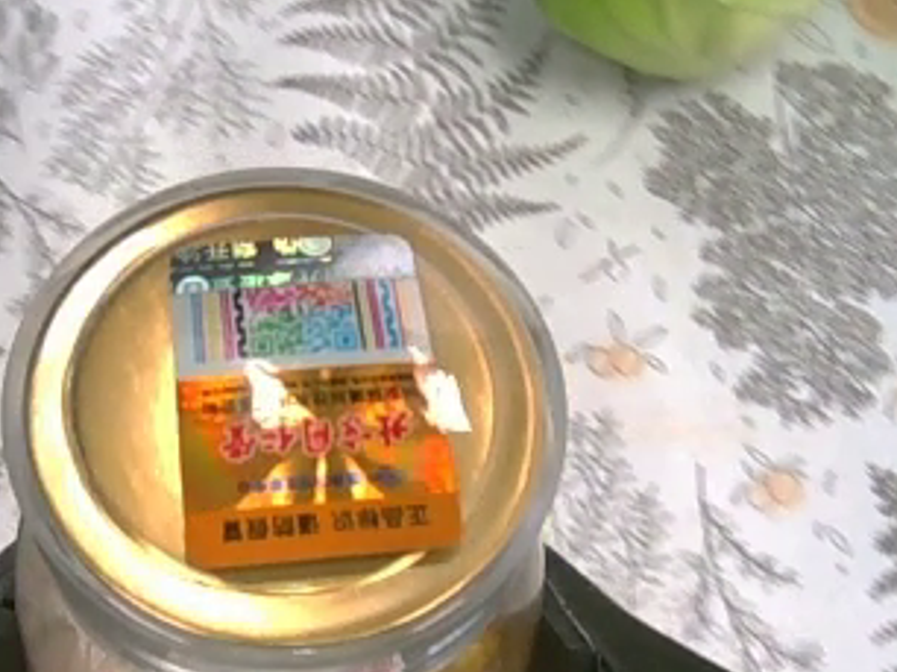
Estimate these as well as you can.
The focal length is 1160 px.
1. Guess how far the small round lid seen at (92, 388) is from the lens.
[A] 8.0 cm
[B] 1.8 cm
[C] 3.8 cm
[A]
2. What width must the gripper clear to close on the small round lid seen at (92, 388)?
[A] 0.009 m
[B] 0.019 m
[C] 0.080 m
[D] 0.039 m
[D]
